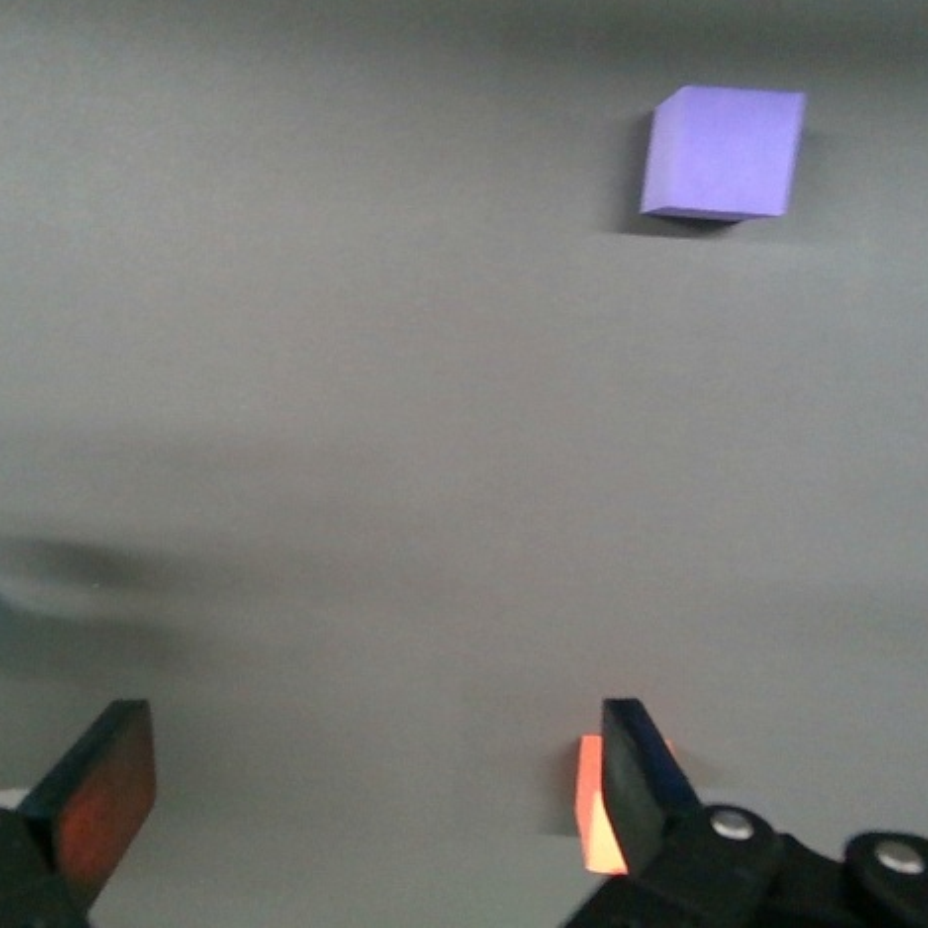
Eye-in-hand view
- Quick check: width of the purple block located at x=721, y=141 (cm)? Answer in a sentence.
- The purple block located at x=721, y=141 has a width of 7.4 cm.
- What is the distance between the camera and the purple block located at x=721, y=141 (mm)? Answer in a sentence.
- Looking through the camera, the purple block located at x=721, y=141 is about 394 mm away.
